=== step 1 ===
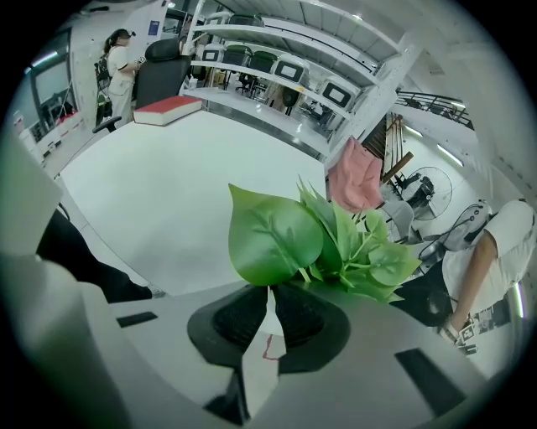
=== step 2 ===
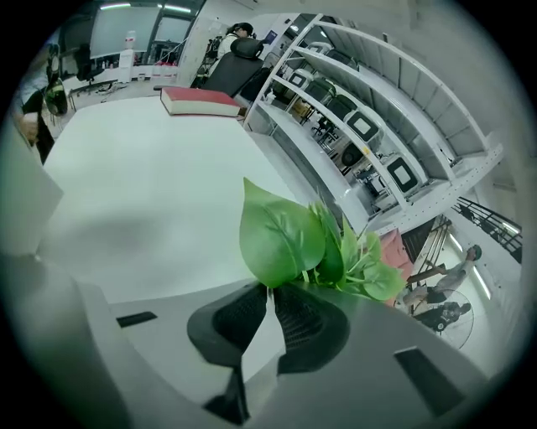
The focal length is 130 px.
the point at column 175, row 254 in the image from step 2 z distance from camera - 156 mm
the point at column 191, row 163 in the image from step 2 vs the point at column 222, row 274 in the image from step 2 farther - the point at column 191, row 163 in the image from step 2
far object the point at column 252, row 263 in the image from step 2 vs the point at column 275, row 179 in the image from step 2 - the point at column 275, row 179 in the image from step 2
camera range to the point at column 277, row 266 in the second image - 96 mm
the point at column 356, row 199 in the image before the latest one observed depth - 1282 mm
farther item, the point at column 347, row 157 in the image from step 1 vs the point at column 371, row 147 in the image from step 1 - the point at column 371, row 147 in the image from step 1
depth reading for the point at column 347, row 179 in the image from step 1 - 1193 mm
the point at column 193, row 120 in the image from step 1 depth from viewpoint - 389 mm
